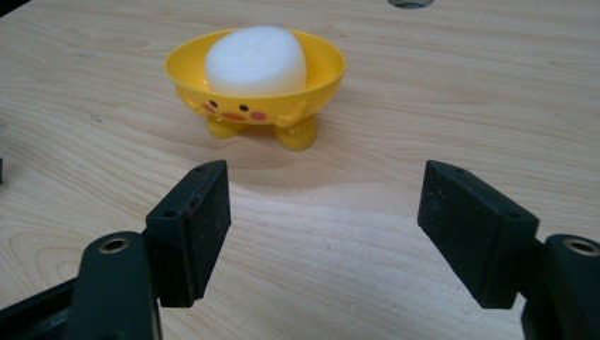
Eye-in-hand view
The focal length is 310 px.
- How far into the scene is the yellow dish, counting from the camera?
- The depth is 0.182 meters.
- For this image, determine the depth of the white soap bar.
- Approximately 0.186 meters.
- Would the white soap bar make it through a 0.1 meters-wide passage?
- yes
